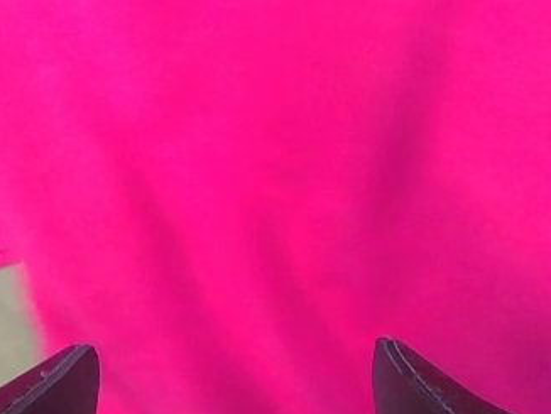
Can you tell how far point <227, 264> is from the camera, in centimeters?
~21.7 centimeters
Give me the range from the camera to point <315, 215>. Give it in centimeters.
~21.5 centimeters
Along the viewing direction, how far away is point <269, 54>, in centimeters?
~21.3 centimeters
distance camera point <313, 381>
Give it in centimeters.
~21.3 centimeters
How far is point <418, 168> from point <269, 54>, in centimeters?
~5.8 centimeters
